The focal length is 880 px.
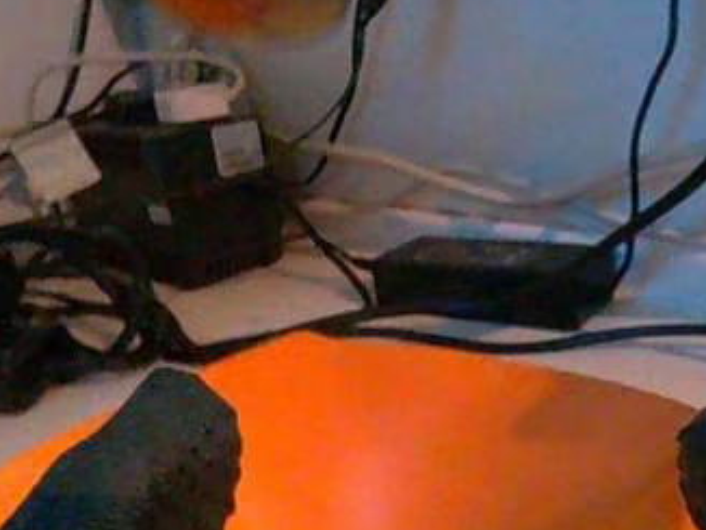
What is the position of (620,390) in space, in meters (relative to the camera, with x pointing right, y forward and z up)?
(0.076, 0.238, -0.036)

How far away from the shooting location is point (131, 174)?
597mm

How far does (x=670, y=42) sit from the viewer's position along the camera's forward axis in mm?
397

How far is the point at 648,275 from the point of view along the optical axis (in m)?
0.444

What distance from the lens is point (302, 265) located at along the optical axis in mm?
608

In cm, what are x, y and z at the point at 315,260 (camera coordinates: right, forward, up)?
(-2.6, 61.5, 0.2)

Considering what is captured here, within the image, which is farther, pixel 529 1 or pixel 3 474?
pixel 529 1

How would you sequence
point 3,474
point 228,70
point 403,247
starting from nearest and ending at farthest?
point 3,474, point 403,247, point 228,70

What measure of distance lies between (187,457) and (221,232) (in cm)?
52.3

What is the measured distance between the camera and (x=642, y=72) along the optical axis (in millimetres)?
415

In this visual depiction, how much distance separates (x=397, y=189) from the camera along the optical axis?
22.71 inches

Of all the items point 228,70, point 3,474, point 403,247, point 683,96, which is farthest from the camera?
point 228,70

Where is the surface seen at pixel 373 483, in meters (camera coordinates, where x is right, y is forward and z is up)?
(0.007, 0.270, -0.070)

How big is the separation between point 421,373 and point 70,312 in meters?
0.318

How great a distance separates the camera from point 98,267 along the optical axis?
0.563 m

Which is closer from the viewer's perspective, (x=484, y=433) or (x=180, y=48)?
(x=484, y=433)

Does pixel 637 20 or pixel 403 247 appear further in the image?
pixel 403 247

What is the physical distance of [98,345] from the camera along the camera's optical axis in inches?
19.39

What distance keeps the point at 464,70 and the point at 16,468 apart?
13.86 inches

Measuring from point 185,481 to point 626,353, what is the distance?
1.177ft

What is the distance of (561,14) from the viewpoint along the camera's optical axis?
44.4cm

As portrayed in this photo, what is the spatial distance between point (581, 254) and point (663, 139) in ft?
0.241

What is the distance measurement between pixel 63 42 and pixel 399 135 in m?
0.340
